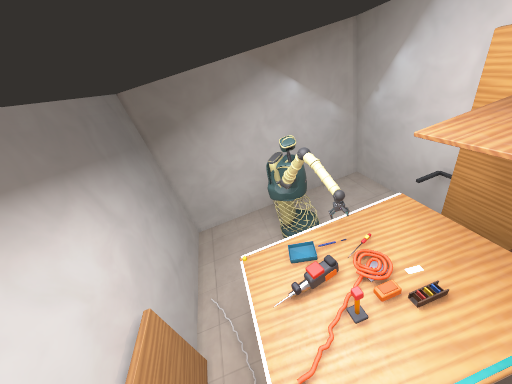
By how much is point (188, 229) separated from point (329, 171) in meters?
2.66

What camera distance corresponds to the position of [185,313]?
2036 mm

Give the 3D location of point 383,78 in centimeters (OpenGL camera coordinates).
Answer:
(163.5, 145.6, -252.2)

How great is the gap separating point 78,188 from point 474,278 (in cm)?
253.7

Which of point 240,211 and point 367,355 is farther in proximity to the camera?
point 240,211

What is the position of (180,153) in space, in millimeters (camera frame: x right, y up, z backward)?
(-1093, 557, -2846)

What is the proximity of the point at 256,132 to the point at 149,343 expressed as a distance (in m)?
2.62

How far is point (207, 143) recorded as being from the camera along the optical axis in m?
2.87

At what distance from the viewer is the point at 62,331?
897mm

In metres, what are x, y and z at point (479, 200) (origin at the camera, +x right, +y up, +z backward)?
(1.958, -0.074, -1.723)

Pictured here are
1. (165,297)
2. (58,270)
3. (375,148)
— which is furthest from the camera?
(375,148)

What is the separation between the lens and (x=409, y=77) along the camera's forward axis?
2.21 meters

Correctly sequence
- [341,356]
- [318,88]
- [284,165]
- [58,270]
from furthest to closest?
[318,88] → [284,165] → [341,356] → [58,270]

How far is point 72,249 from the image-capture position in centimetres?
109.1

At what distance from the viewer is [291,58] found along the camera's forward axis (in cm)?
261.8

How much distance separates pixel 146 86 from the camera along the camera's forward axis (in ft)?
7.82

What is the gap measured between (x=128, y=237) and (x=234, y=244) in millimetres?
1694

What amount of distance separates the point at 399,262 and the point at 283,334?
0.94 metres

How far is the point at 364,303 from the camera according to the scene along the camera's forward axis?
4.046 feet

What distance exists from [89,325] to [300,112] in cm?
313.9

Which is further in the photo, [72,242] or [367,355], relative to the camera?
[72,242]

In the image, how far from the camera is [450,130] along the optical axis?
1.11 m
